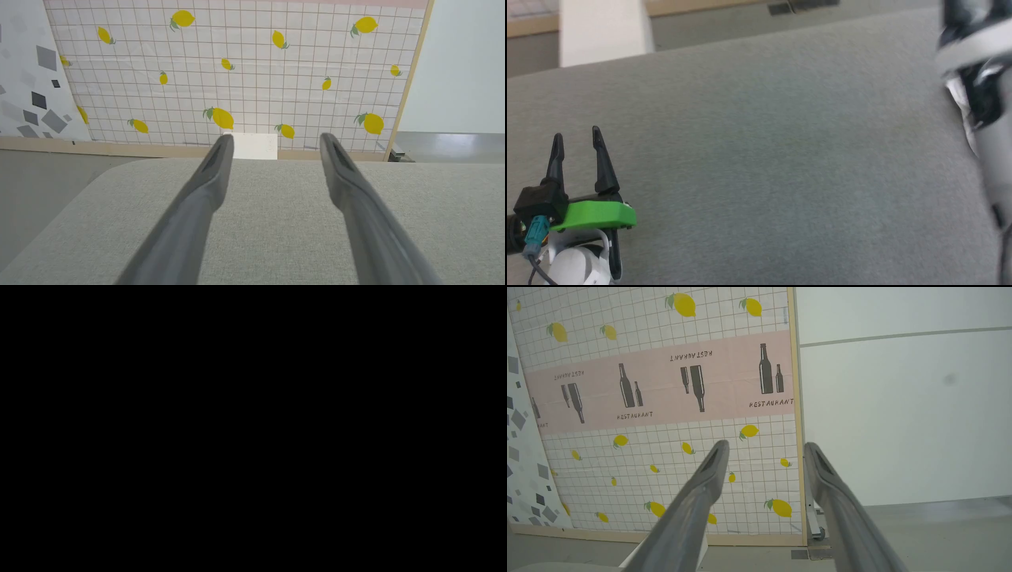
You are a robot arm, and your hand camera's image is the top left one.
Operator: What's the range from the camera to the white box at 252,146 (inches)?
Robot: about 33.6 inches
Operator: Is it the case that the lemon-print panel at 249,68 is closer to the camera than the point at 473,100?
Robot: yes
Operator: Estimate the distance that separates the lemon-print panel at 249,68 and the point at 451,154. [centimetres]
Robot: about 102.9 centimetres
